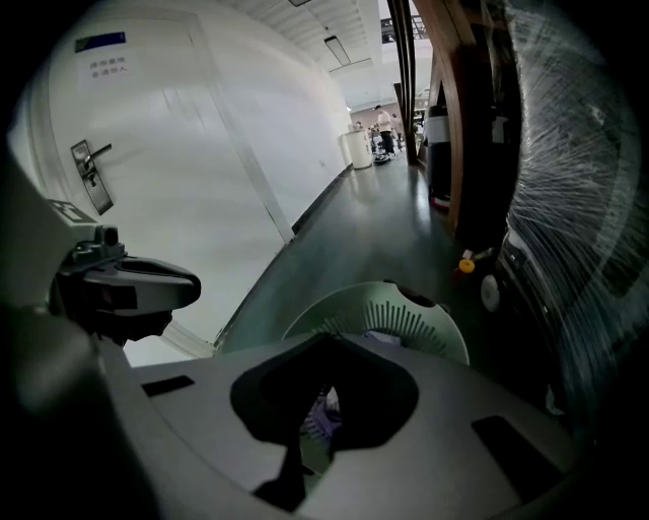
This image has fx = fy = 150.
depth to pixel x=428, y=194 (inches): 43.5
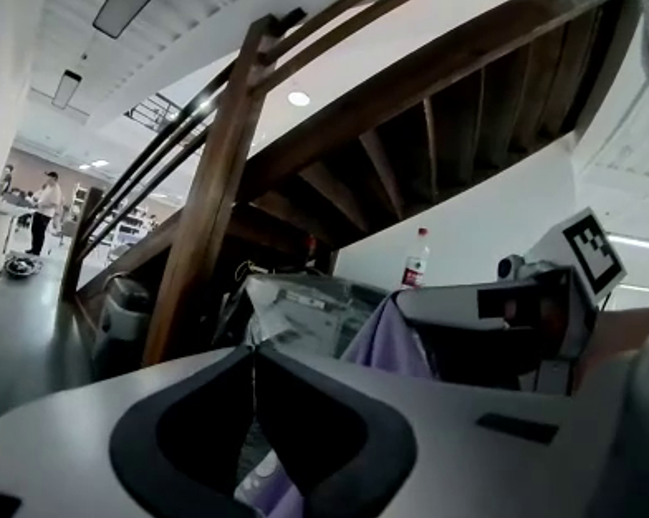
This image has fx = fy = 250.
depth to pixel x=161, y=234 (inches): 48.4
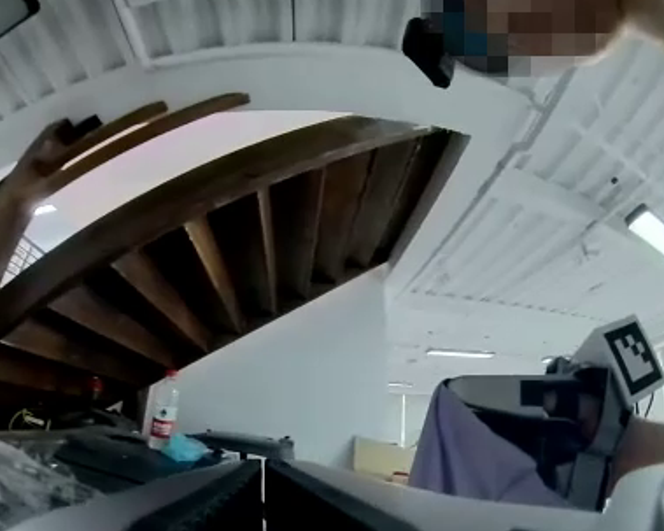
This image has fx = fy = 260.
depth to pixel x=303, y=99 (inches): 41.9
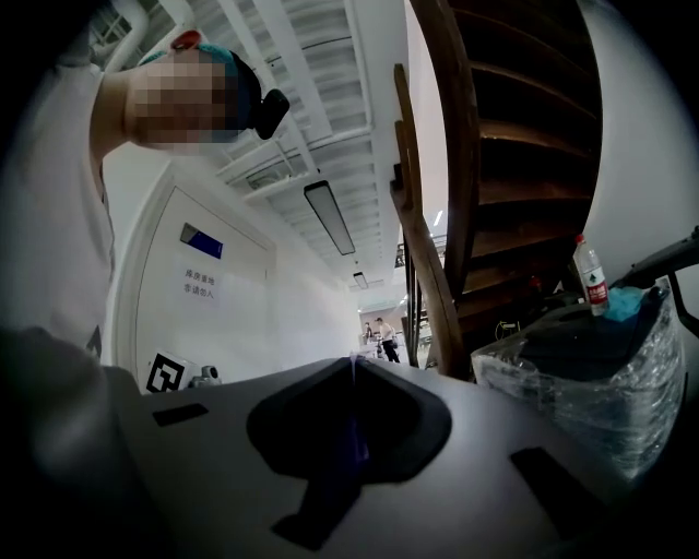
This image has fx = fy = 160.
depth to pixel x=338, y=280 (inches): 152.8
